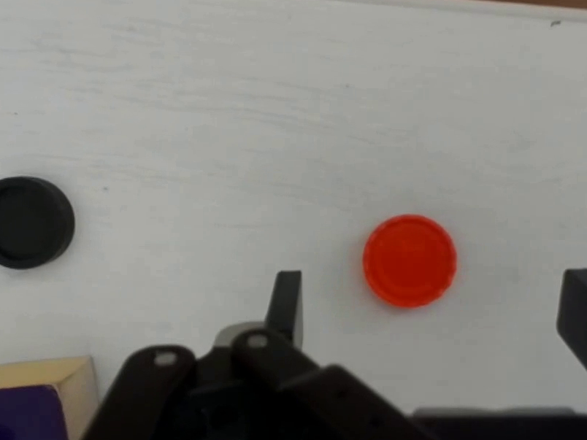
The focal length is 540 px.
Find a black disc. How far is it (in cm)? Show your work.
Location: (23, 222)
Edges: (18, 177), (27, 269)
Size in the image = √((27 − 18)² + (269 − 177)²) = 92 px
Physical size ≈ 3.1 cm
Depth = focal length × physical size / size in the image = 540 × 3.1 / 92 = 18.2 cm
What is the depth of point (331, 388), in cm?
9.3
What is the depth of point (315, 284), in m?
0.19
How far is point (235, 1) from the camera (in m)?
0.18
